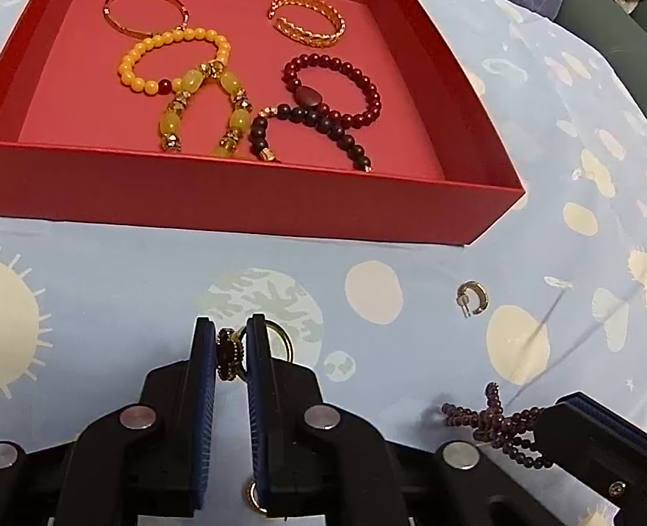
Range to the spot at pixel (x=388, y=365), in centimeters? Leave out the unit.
19.3

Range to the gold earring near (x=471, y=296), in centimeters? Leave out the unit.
22.9

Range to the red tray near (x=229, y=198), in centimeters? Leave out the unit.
16.9

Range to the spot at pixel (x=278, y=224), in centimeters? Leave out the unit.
19.3

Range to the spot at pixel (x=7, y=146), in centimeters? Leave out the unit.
12.0

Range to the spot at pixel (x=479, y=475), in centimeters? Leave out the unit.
7.0

